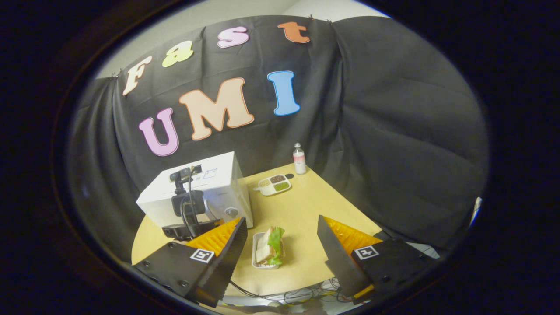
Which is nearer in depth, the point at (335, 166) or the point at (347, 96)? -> the point at (347, 96)
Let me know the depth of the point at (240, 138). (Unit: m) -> around 0.767 m
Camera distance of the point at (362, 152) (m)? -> around 0.804 m
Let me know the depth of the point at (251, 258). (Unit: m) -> around 0.350 m
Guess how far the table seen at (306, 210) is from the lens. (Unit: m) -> around 0.532 m
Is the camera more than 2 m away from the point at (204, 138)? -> no
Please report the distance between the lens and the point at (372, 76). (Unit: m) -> around 0.511 m
